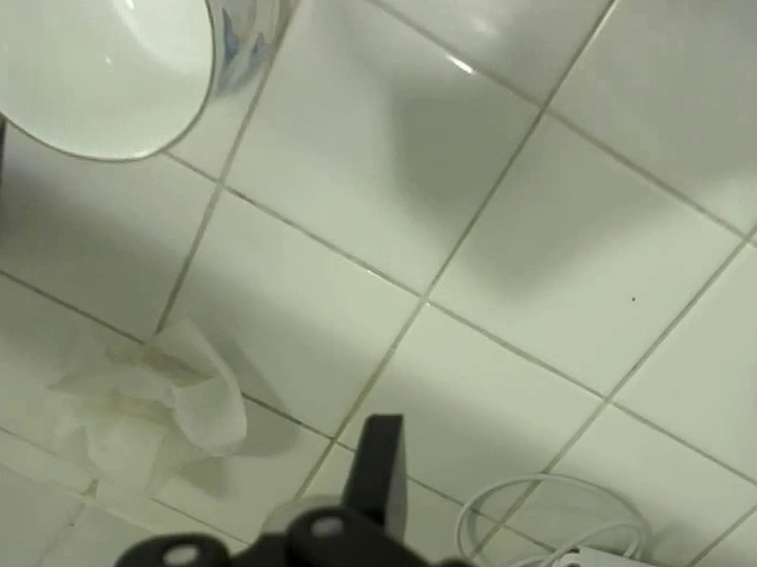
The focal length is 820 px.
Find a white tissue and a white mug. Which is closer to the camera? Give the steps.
White tissue: at (151, 416), depth ≈ 43.6 cm
White mug: at (107, 29), depth ≈ 28.1 cm
Compare the depths: 28.1 < 43.6
Closer: white mug
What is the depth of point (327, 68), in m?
0.355
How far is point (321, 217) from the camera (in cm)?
39.3
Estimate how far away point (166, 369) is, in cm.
43.0
